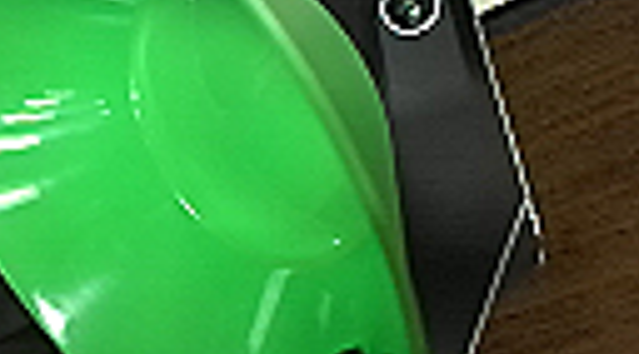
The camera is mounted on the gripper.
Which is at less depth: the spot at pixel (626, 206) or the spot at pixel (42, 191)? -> the spot at pixel (42, 191)
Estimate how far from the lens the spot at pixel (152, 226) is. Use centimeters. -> 19.8 centimetres
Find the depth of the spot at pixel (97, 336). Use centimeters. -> 18.8 centimetres
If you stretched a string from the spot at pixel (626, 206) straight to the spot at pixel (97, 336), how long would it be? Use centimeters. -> 67.7 centimetres
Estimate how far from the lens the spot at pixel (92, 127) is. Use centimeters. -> 19.3 centimetres
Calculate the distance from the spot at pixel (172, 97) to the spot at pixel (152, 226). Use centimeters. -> 5.8 centimetres
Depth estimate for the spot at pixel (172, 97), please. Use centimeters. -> 18.6 centimetres
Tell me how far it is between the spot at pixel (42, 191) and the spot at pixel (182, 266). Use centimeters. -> 6.8 centimetres
